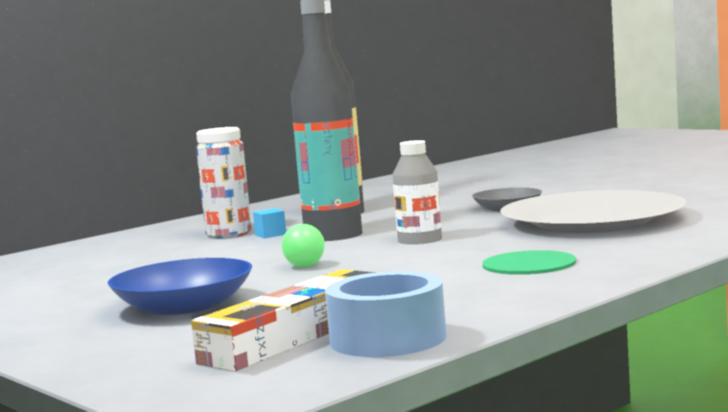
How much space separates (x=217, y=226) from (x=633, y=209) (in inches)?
21.25

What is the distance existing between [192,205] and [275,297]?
752 mm

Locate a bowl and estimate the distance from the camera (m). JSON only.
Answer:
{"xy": [504, 193], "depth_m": 1.598}

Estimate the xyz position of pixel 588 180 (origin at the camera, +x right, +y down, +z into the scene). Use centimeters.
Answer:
(34.3, -3.9, 174.2)

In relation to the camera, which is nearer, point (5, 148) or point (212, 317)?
point (212, 317)

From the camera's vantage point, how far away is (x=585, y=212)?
4.797 feet

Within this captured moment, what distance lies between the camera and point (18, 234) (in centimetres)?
154.1

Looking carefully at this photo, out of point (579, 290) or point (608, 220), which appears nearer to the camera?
point (579, 290)

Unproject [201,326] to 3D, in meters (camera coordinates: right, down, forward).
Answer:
(-0.134, 0.099, 0.937)

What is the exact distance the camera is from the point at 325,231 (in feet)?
4.71

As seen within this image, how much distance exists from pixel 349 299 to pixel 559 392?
1513mm

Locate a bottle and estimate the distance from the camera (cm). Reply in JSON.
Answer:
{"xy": [324, 135], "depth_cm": 141.4}

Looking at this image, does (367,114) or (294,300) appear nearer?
(294,300)

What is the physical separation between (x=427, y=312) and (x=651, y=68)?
13.659 feet

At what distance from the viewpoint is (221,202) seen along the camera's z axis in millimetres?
1499

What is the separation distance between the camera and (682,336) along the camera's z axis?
9.754 feet

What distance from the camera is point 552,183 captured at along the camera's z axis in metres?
1.75

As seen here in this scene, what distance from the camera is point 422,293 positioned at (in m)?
0.93

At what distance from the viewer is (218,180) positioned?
4.904 feet
